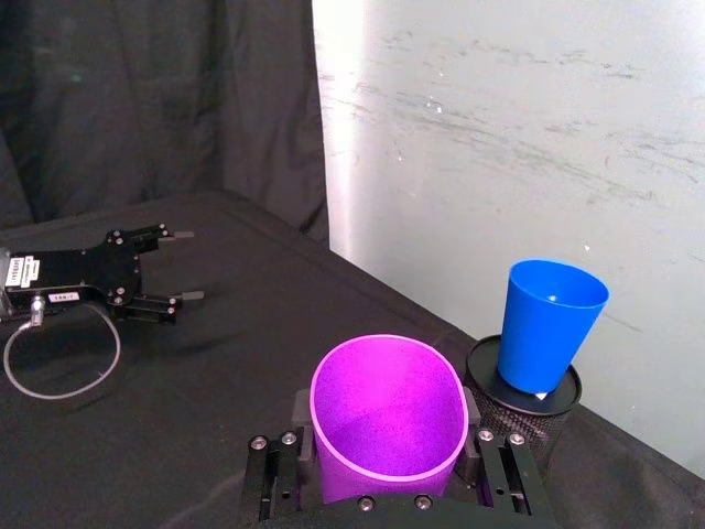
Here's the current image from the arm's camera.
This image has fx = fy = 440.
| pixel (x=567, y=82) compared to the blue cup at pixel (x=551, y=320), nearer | the blue cup at pixel (x=551, y=320) |
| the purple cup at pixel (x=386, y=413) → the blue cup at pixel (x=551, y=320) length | 15.0 cm |
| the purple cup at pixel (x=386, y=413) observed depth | 17.3 cm |
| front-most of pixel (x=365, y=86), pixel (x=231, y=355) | pixel (x=231, y=355) |
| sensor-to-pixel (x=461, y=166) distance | 77.9 cm |
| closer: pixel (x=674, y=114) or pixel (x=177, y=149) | pixel (x=674, y=114) |
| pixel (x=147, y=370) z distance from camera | 43.6 cm |
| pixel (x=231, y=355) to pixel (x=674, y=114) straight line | 58.7 cm |
